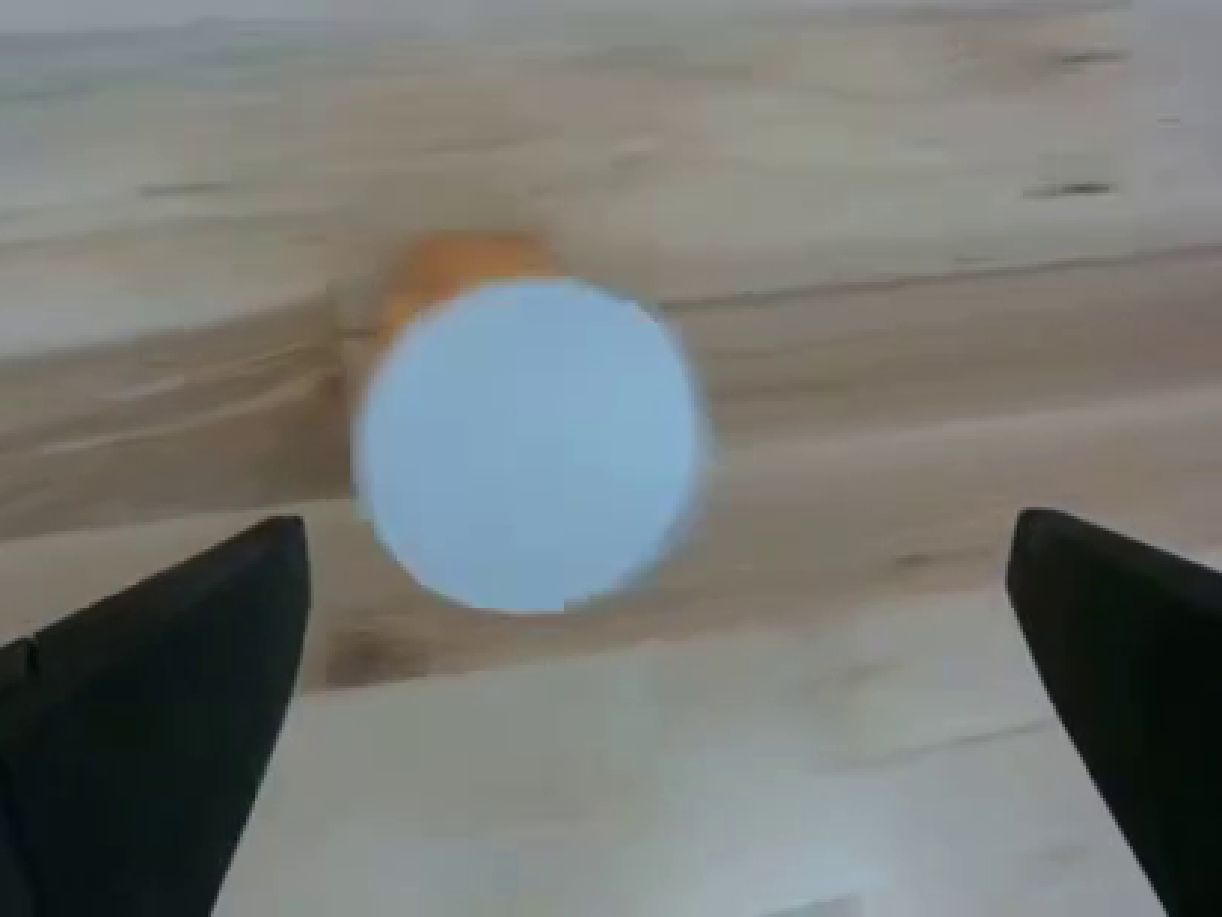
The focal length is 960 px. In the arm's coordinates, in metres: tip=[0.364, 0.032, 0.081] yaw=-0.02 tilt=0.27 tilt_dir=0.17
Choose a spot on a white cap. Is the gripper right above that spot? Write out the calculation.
White cap: at (535, 416)
Going straight down, the gripper lands at: (608, 490)
Gap right in the picture ≈ -0.009 m
Gap up in the picture ≈ 0.012 m
Picture right, in the arm's axes = (cos(yaw), sin(yaw)) = (cos(-0.02), sin(-0.02)) = (1.000, -0.020)
Picture up, in the arm's axes = (-sin(yaw), cos(yaw)) = (0.020, 1.000)
Move = gap right × picture right + gap up × picture up = -0.009 × (1.000, -0.020) + 0.012 × (0.020, 1.000) = (-0.009, 0.012) m
Target = tip + move = (0.364, 0.032) + (-0.009, 0.012) = (0.355, 0.044) m
Distance to move = √((-0.009)² + 0.012²) = 0.015 m
Lined up (within 0.02 m)? 0.015 < 0.02, so yes
